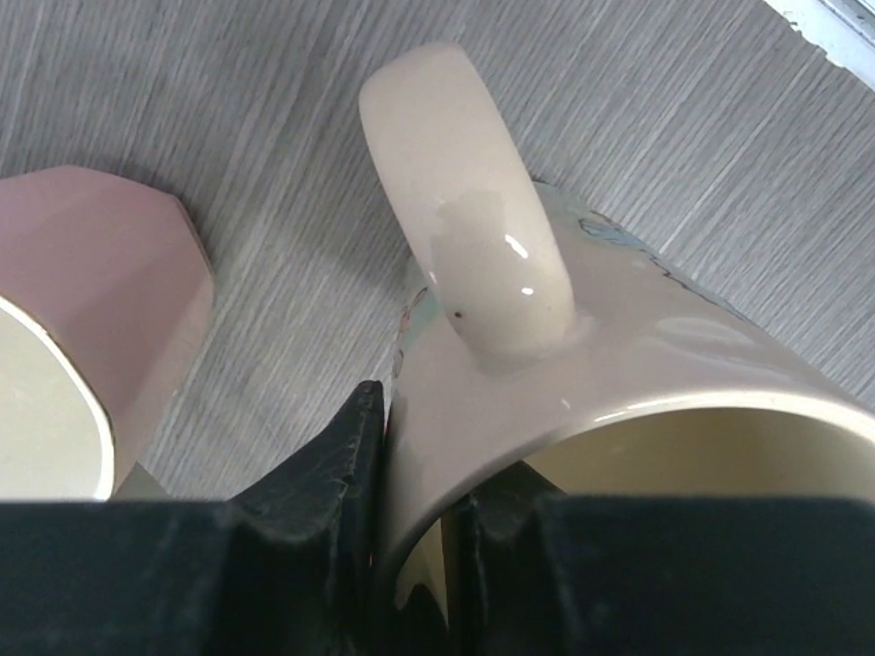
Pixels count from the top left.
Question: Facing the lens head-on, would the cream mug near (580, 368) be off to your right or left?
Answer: Left

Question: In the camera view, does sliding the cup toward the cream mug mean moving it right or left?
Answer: Right

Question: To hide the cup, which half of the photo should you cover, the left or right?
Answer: Left

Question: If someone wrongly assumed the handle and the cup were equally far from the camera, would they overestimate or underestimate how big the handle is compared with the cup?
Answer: Overestimate

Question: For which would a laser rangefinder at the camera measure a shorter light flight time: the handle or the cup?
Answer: The handle

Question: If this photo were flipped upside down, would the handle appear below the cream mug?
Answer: Yes

